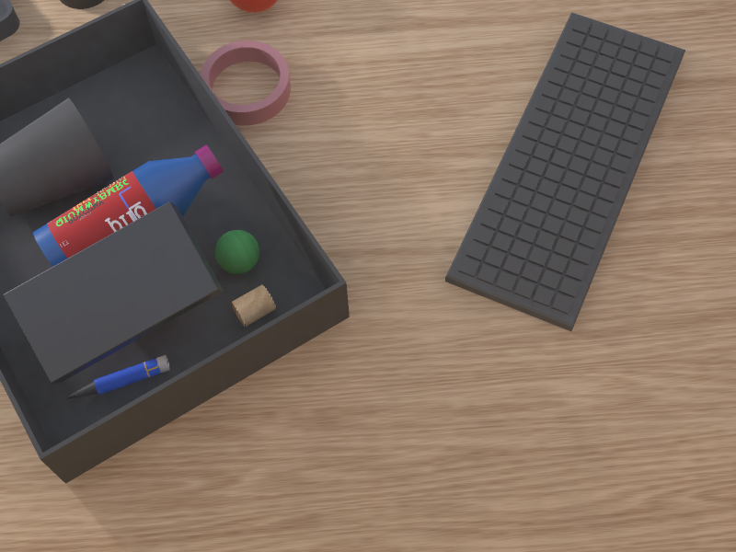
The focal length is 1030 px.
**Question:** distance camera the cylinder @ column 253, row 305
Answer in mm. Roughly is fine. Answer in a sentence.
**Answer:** The distance between the lens and the cylinder @ column 253, row 305 is 966mm.

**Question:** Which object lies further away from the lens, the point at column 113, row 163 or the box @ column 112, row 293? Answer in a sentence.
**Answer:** When the point at column 113, row 163 and the box @ column 112, row 293 are compared by camera distance, the farther is the point at column 113, row 163.

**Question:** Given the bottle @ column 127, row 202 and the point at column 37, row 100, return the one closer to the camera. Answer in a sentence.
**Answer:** Of the bottle @ column 127, row 202 and the point at column 37, row 100, the shallower in depth is the bottle @ column 127, row 202.

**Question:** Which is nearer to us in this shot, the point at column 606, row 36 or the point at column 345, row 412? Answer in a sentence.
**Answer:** Between the point at column 606, row 36 and the point at column 345, row 412, the one more in the foreground is the point at column 345, row 412.

